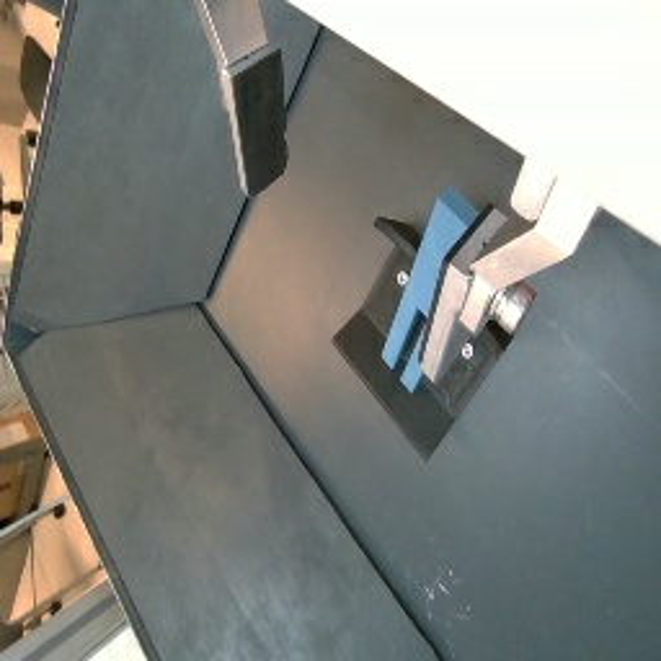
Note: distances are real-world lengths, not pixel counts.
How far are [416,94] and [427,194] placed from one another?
0.069 metres

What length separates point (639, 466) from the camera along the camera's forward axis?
30.3 centimetres

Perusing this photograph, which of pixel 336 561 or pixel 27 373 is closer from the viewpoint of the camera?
pixel 336 561

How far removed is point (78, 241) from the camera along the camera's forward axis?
47.0 cm

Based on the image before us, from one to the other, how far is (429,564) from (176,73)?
0.448 meters

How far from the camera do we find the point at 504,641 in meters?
0.364

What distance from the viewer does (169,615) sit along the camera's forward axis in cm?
40.0

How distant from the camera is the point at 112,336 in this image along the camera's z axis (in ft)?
1.671

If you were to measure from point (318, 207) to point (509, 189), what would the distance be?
18.5 centimetres

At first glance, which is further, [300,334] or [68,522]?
[68,522]

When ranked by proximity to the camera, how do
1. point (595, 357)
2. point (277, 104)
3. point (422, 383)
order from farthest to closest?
1. point (422, 383)
2. point (595, 357)
3. point (277, 104)

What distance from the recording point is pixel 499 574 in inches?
14.26

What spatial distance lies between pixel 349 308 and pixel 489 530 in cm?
20.4

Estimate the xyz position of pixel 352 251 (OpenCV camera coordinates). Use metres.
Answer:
(0.030, -0.060, 0.410)

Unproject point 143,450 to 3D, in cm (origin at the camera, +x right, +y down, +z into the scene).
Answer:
(-20.5, 10.3, 45.7)

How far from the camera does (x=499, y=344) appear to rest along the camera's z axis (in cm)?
28.5

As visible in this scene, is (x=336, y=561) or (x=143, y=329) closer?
(x=336, y=561)

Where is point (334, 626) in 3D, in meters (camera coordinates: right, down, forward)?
(0.011, 0.220, 0.397)

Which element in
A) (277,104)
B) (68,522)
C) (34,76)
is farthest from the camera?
(68,522)

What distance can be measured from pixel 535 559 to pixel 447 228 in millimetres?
238

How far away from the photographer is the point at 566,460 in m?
0.327

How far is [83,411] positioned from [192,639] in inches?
9.19

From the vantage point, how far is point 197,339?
508 mm
